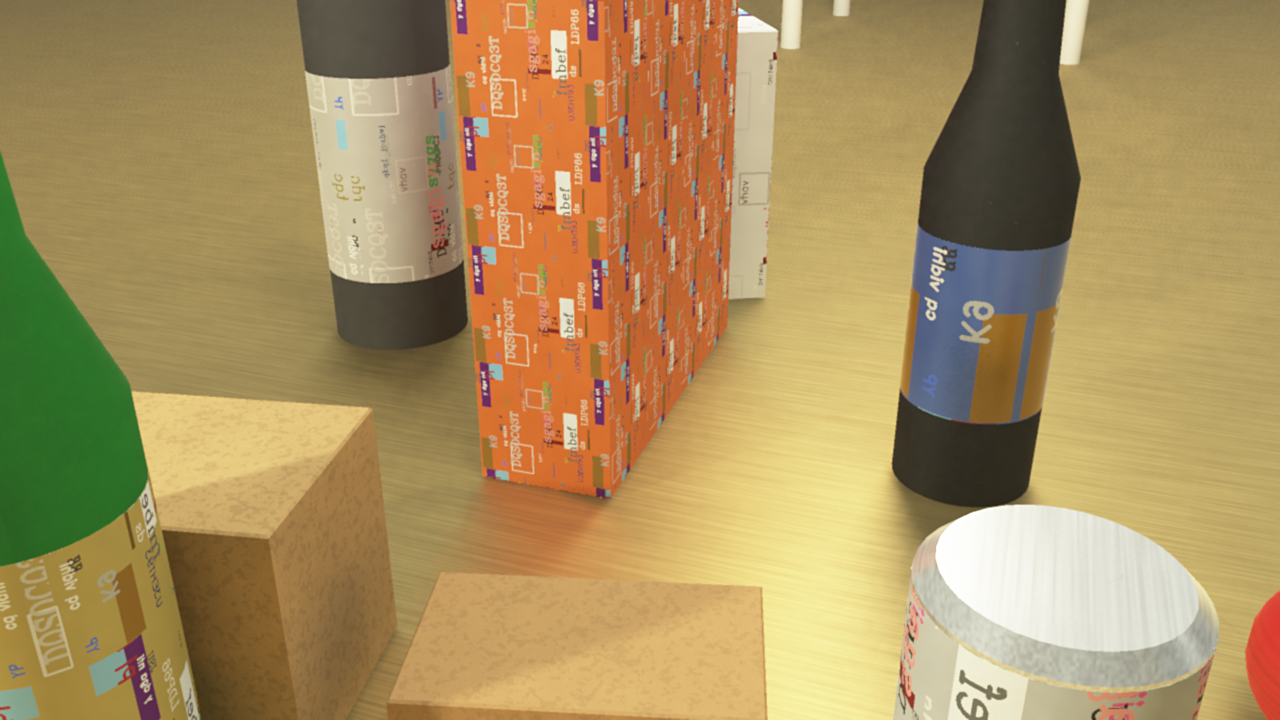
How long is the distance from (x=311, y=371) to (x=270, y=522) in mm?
309

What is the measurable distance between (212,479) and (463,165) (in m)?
0.169

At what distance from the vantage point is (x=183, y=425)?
349mm

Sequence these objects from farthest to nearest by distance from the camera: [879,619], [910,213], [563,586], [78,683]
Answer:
[910,213]
[879,619]
[563,586]
[78,683]

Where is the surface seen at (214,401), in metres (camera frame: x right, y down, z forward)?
(-0.140, 0.014, 0.364)

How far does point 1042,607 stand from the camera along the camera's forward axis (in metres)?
0.191

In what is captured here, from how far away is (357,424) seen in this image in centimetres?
35.0

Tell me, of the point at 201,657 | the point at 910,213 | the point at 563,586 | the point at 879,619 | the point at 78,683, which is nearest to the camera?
the point at 78,683

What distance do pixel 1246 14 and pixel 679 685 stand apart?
204.9 centimetres

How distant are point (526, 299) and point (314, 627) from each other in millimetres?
169

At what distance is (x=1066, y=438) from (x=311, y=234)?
54.3 centimetres

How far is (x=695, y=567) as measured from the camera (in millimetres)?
430

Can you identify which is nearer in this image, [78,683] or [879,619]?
[78,683]

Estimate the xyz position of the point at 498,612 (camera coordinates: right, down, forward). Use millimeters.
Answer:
(-44, 78, 341)

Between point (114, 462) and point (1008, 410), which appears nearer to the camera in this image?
point (114, 462)

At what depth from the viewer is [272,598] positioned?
0.985ft

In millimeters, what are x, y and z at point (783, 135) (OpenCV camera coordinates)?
(143, -223, 1095)

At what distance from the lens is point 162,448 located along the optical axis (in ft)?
1.099

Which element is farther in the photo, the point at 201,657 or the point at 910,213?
the point at 910,213

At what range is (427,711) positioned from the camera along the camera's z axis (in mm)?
306

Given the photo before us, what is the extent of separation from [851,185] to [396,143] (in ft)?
1.540

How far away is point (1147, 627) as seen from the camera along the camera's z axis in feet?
0.611

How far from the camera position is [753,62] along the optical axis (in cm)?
63.0
